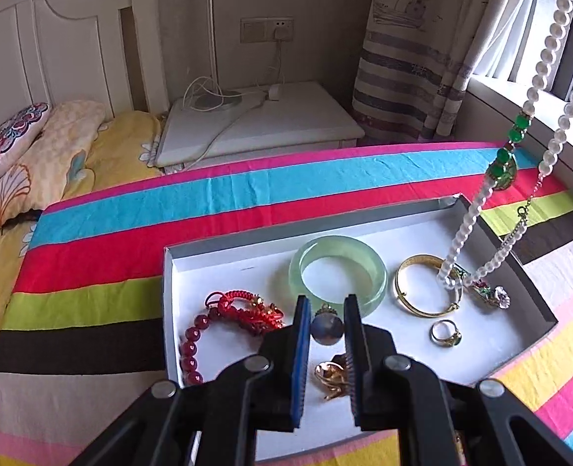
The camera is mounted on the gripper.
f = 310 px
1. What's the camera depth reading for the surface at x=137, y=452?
Approximately 4.6 cm
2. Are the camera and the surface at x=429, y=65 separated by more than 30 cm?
Yes
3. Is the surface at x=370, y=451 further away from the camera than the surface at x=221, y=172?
No
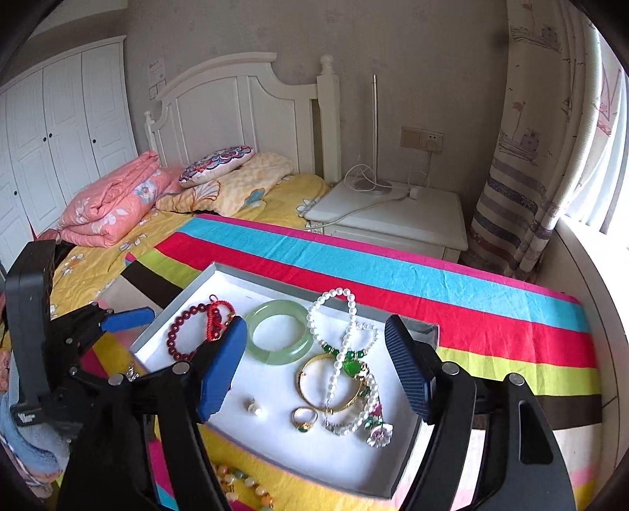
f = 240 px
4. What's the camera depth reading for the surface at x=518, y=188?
Approximately 47.7 cm
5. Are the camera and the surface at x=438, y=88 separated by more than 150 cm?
No
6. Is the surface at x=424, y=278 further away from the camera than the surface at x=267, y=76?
No
